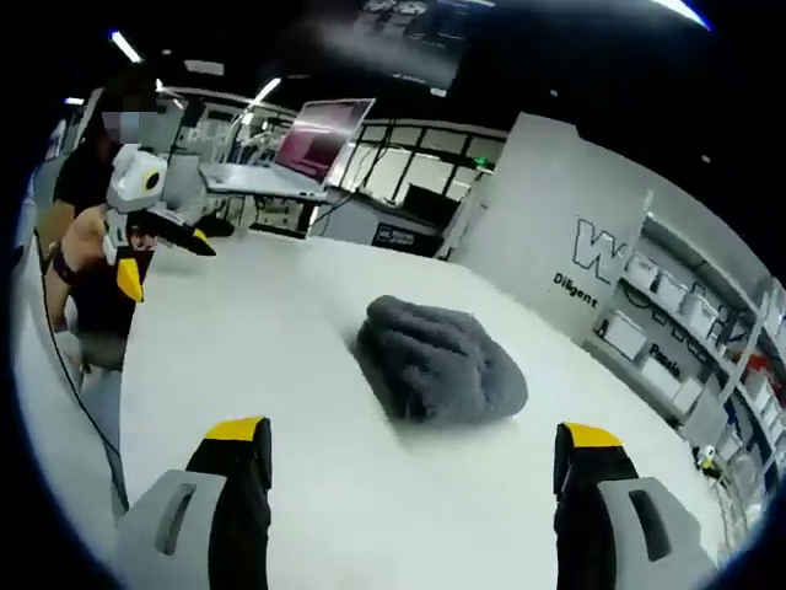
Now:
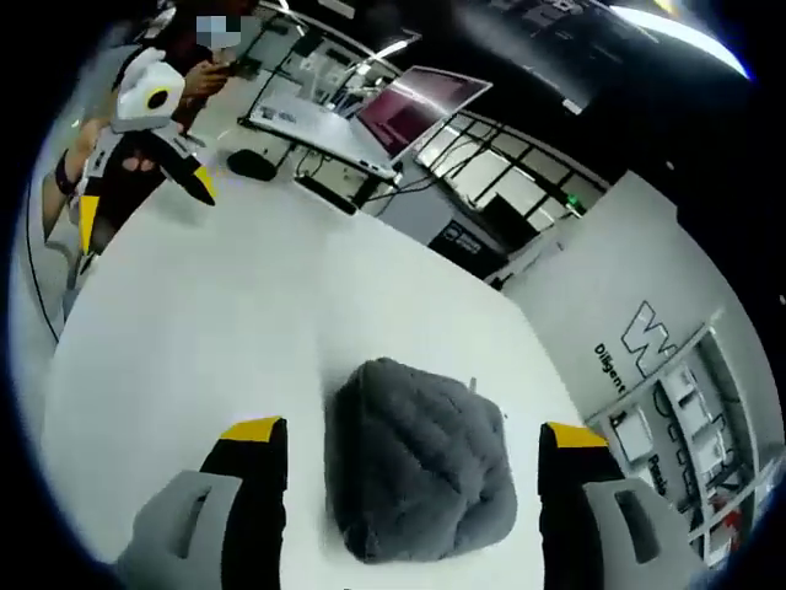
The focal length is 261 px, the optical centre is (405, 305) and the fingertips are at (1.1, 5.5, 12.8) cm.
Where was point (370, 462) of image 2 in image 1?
[400, 357]
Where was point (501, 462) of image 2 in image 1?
[487, 339]
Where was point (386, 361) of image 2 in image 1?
[383, 297]
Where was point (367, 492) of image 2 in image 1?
[408, 376]
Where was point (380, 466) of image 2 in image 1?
[408, 356]
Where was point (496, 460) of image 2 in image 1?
[483, 337]
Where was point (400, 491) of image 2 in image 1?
[428, 363]
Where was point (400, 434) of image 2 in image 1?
[411, 332]
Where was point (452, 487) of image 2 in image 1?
[459, 353]
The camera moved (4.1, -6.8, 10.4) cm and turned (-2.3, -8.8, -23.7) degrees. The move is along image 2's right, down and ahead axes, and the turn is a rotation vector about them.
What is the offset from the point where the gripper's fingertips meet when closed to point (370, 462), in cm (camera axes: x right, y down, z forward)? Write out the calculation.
In image 1: (400, 357)
Lens distortion: too large to triangulate
Estimated depth: about 16.1 cm
Right of the camera: about -2.6 cm
Down from the camera: about 11.3 cm
From the fingertips = (right, down, depth) - fingertips = (-2.6, 11.3, 16.1) - (1.1, 5.5, 12.8) = (-3.7, 5.8, 3.3) cm
Is that point where the fingertips would close? no
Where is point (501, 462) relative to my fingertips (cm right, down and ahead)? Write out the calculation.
In image 1: (487, 339)
Lens distortion: too large to triangulate
Estimated depth: about 19.6 cm
Right of the camera: about 8.8 cm
Down from the camera: about 14.5 cm
From the fingertips = (right, down, depth) - fingertips = (8.8, 14.5, 19.6) - (1.1, 5.5, 12.8) = (7.7, 9.0, 6.8) cm
Is that point where the fingertips would close? no
